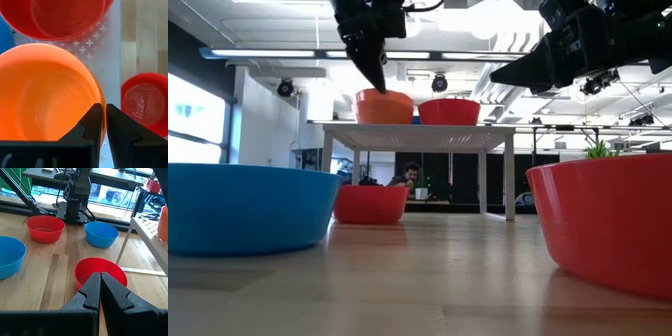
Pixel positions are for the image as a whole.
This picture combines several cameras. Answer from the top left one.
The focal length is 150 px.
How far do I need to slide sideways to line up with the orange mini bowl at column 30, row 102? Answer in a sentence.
It's 70 millimeters left.
